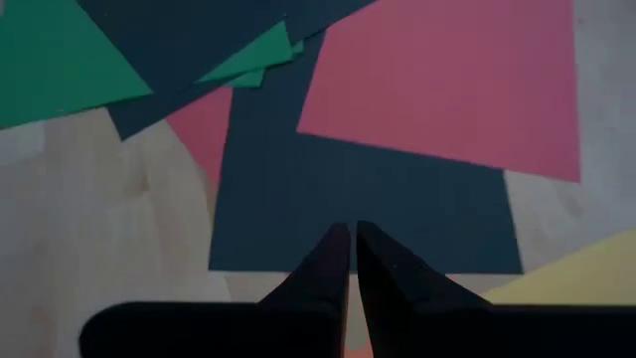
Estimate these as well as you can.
Distance, the surface at (389, 140) to the surface at (232, 261)?
[a] 158 millimeters
[b] 52 millimeters
[c] 30 millimeters
[d] 91 millimeters

a

Between the surface at (543, 112) and the surface at (223, 267), how far is it?
[a] 585 millimeters
[b] 290 millimeters

b

Which is further off, the surface at (543, 112) or the surface at (511, 255)?
[a] the surface at (543, 112)
[b] the surface at (511, 255)

a

Has the surface at (67, 233) got more than 200 millimeters of space between it and the camera?
[a] Yes
[b] No

a

Quick one: depth of the surface at (223, 267)?
[a] 135 millimeters
[b] 238 millimeters
[c] 422 millimeters
[d] 748 millimeters

b

At what distance from the camera does the surface at (232, 261) appear?
[a] 240 millimeters
[b] 514 millimeters

a

